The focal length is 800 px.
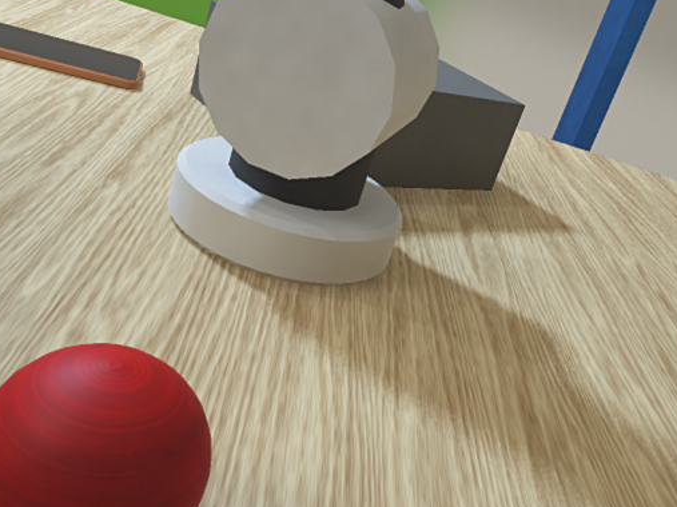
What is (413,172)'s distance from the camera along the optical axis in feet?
2.126

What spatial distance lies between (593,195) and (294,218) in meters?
0.483

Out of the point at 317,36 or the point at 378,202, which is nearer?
the point at 317,36

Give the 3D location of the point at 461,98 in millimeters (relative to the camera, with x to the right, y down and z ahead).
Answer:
(99, -126, 635)

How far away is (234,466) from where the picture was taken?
0.301 m

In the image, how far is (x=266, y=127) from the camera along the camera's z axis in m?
0.421

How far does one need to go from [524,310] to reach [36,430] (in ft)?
1.161

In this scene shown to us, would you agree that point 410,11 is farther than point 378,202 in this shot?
No

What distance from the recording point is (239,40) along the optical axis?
1.347 feet

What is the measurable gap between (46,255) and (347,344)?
15.2 cm

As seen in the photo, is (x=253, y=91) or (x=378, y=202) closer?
(x=253, y=91)

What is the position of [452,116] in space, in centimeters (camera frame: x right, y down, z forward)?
(9.2, -11.1, 64.0)

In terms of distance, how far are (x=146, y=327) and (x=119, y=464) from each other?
16.1 cm

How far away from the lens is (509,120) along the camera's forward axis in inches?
26.92

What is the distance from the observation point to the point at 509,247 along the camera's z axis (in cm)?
60.0

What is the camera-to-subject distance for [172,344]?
14.17 inches

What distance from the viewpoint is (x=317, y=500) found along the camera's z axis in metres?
0.296
